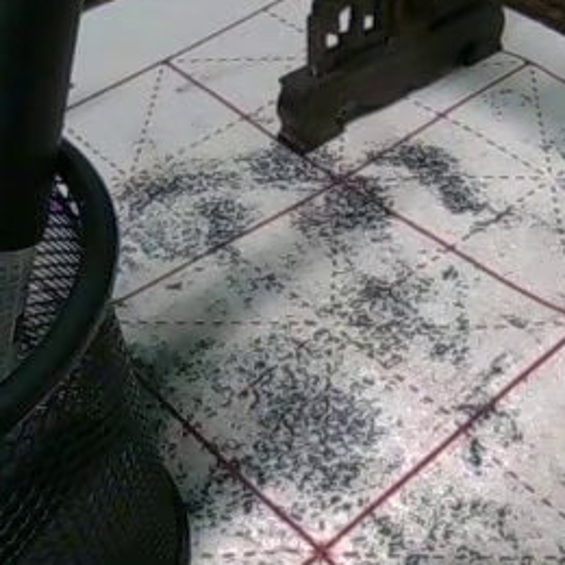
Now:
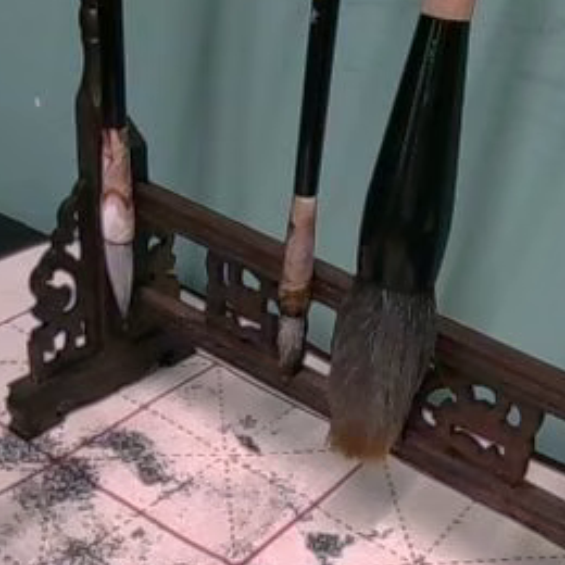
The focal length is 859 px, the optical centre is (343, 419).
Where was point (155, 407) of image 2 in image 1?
[455, 116]
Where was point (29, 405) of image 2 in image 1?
[305, 107]
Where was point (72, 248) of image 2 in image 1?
out of view
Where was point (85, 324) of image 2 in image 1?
out of view
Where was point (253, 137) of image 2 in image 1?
out of view
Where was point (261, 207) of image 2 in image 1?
out of view
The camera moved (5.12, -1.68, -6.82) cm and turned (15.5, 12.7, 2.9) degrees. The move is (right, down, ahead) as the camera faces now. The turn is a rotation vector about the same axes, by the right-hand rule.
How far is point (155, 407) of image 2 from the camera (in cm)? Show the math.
Same point in image 1: (455, 116)
Lens distortion: small
Without the rotation = (455, 116) rotated by (-15.5, -12.7, -2.9) degrees = (253, 361)
Disparity in x = 253 − 155 = 98 px
Pixels from centre = 253 − 343 = -90 px
Depth = (focal length × move right − pixels from centre × move ahead) / disparity = (859 × 5.12 − (-90) × (-6.82)) / 98 = (4398.08 − 613.8) / 98 = 3784.28 / 98 = 38.6 cm
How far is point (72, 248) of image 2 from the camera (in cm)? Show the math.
Same point in image 1: out of view, so can't triangulate
Depth by eye ≈ 33.3 cm
